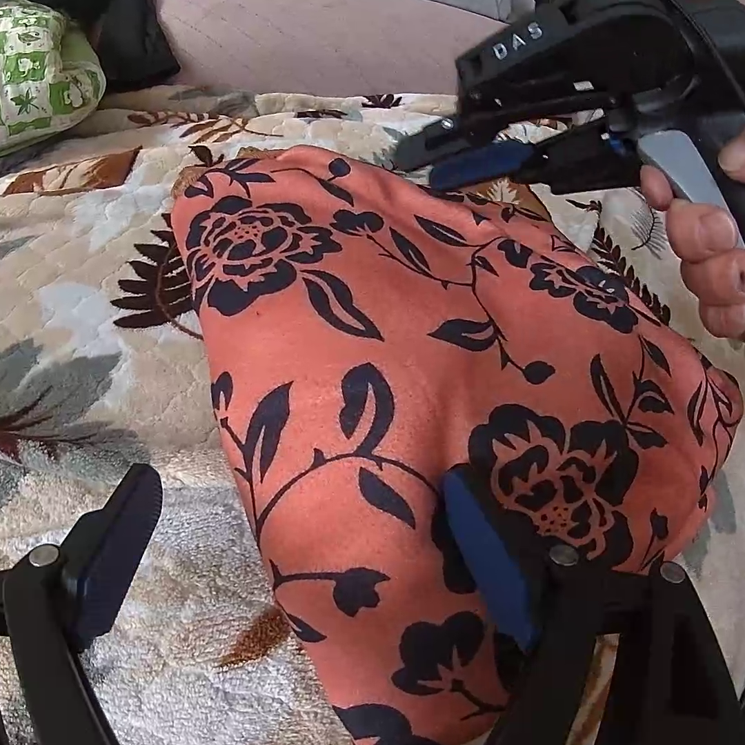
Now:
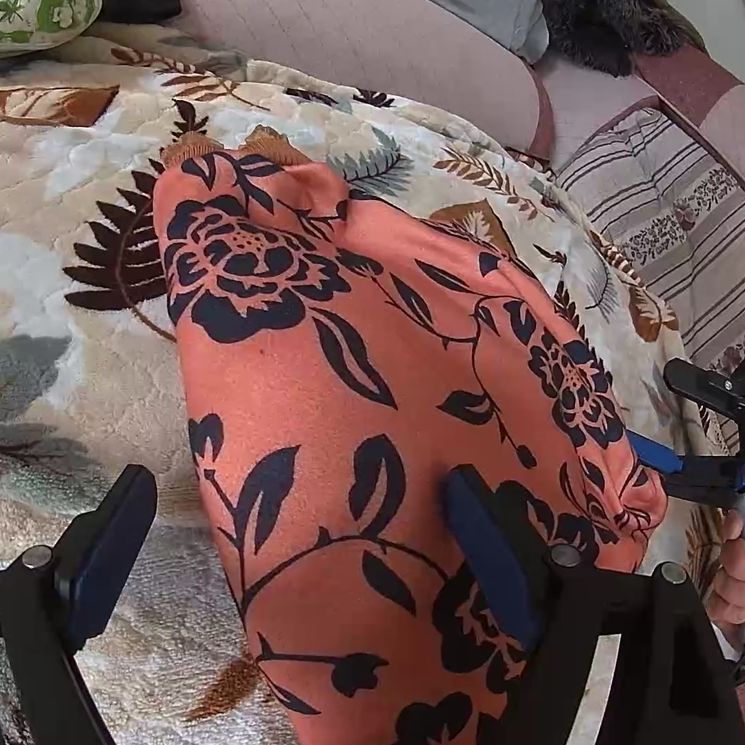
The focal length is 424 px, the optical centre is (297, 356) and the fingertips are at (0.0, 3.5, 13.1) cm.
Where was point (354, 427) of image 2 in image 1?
[340, 359]
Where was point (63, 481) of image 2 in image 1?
[110, 456]
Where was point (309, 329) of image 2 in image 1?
[299, 287]
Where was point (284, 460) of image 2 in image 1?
[280, 396]
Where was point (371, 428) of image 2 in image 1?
[357, 359]
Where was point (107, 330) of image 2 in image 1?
[152, 342]
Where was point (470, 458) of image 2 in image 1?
[466, 379]
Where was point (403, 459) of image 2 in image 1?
[390, 382]
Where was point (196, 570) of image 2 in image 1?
[231, 525]
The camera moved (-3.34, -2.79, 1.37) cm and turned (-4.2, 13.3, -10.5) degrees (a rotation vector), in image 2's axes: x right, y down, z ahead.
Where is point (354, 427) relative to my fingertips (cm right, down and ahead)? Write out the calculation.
Match in image 1: (340, 359)
Lens distortion: small
Corrected for the turn = (340, 359) rotated by (4.2, -13.3, 10.5) degrees = (243, 327)
Disparity in x = 243 - 354 = -111 px
Pixels from centre = 243 - 297 = -54 px
Depth = (focal length · move right - pixels from centre · move ahead) / disparity = (424 · (-3.34) - (-54) · 1.37) / (-111) = (-1416.16 - (-73.98)) / (-111) = -1342.18 / (-111) = 12.1 cm
Right of the camera = (x - centre x) · depth / focal length = (354 - 297) · 12.1 / 424 = 1.6 cm
Down from the camera = (y - centre y) · depth / focal length = (427 - 356) · 12.1 / 424 = 2.0 cm
Offset = (right, down, depth) - fingertips = (1.6, 2.0, 12.1) - (0.0, 3.5, 13.1) = (1.6, -1.5, -1.0) cm
Would closing now pinch that exact spot? maybe
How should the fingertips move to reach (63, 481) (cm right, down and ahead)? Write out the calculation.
Match in image 1: (110, 456)
Lens distortion: too large to triangulate
Depth ≈ 11.7 cm
Right of the camera ≈ -7.5 cm
Down from the camera ≈ 4.0 cm
Offset = (right, down, depth) - fingertips = (-7.5, 4.0, 11.7) - (0.0, 3.5, 13.1) = (-7.5, 0.5, -1.4) cm
Would closing now pinch that exact spot? no
